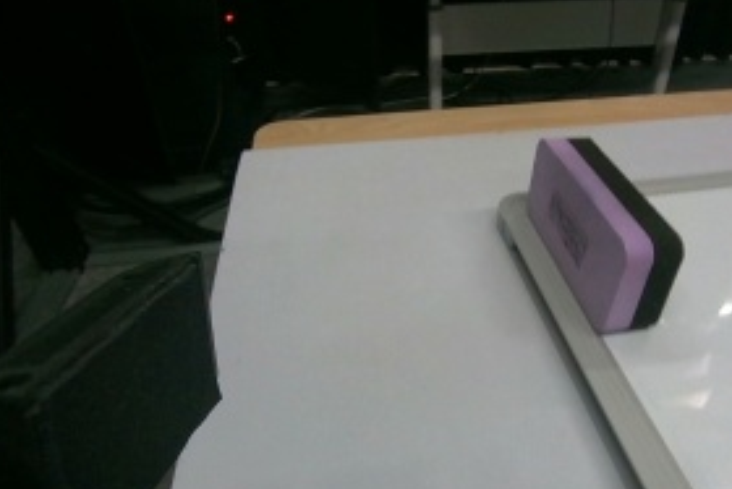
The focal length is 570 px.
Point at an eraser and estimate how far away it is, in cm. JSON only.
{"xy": [610, 241], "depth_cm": 24.2}
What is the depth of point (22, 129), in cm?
113.8
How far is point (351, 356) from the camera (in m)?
0.262
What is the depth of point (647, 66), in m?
2.246
